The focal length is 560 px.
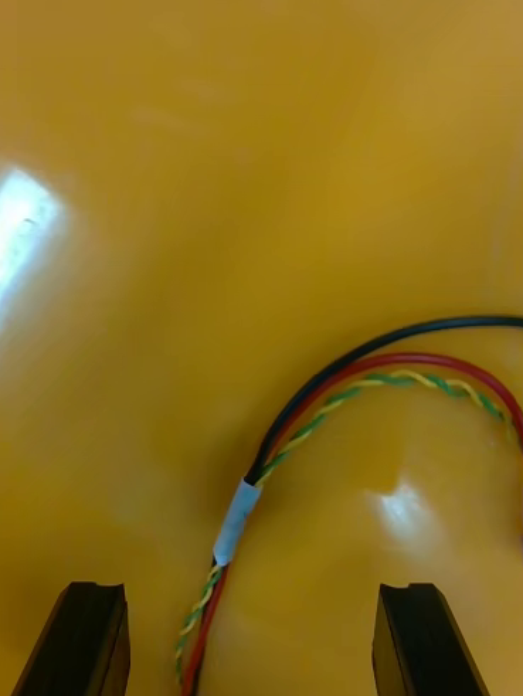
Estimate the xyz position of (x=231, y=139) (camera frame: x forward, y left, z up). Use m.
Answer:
(0.087, 0.005, 0.033)

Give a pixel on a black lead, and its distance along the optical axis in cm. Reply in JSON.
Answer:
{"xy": [493, 322], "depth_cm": 9.8}

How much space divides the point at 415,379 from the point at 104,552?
84 mm

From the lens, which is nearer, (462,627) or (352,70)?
(352,70)

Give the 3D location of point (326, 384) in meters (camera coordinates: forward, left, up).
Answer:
(0.107, -0.012, -0.007)

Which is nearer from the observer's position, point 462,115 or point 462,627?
point 462,115

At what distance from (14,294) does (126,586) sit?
0.257ft

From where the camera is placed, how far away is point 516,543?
0.399 ft

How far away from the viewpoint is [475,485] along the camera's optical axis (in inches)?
4.54

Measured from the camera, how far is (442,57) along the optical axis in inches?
3.14

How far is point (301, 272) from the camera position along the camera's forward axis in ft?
0.318

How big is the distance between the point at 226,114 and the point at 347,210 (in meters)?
0.025

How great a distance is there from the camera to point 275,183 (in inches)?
3.55

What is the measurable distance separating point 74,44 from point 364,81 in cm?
4.4

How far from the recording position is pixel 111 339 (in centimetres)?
10.6

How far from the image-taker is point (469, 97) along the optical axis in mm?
82

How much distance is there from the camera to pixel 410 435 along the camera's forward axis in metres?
0.111

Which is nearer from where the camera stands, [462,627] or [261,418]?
[261,418]
